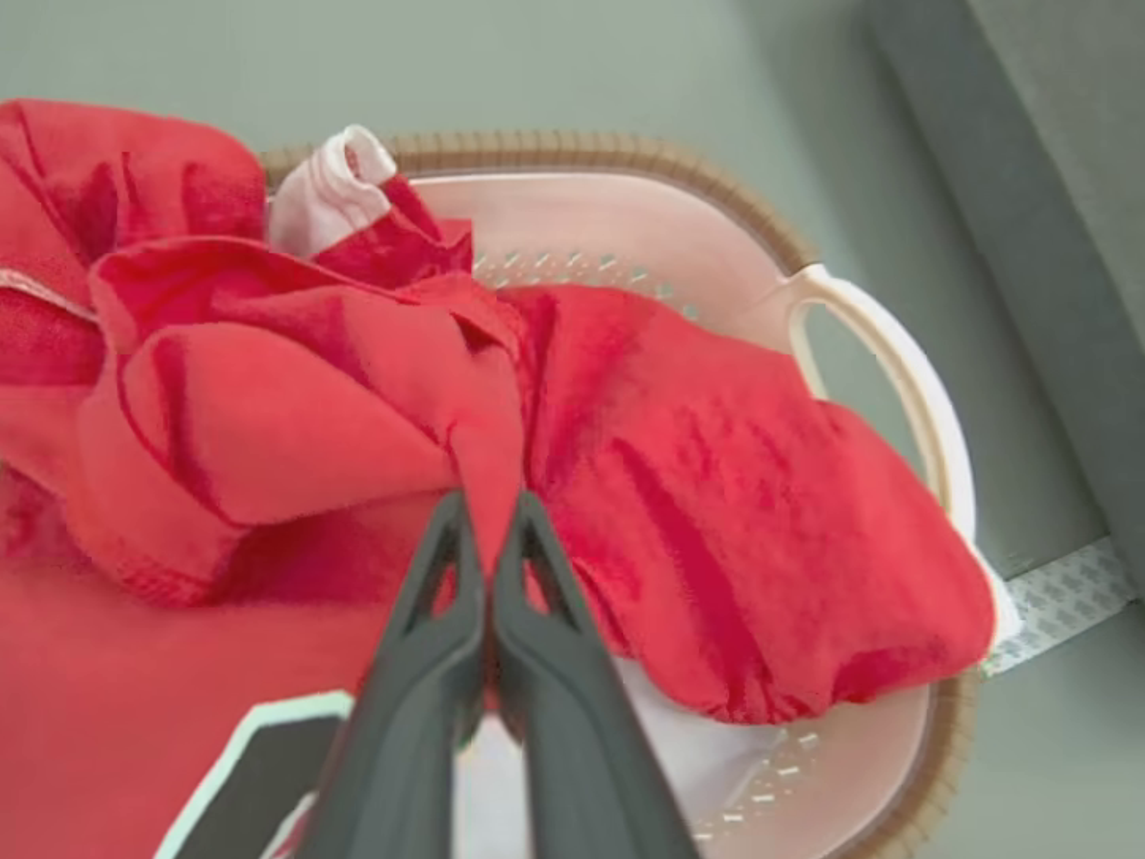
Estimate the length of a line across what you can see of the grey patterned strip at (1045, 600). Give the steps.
Physical span ≈ 4.4 cm
Edges: (1031, 569), (1064, 643)
Span in pixels = √((1064 - 1031)² + (643 - 569)²) = 81 px
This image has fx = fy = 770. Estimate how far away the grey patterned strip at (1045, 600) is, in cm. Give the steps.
Distance = focal length · physical span / span in pixels = 770 · 4.4 / 81 = 41.8 cm
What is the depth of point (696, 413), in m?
0.215
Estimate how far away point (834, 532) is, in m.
0.194
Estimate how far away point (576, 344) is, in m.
0.233
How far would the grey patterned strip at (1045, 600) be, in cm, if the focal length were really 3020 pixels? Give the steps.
Distance = focal length · physical span / span in pixels = 3020 · 4.4 / 81 = 164.0 cm
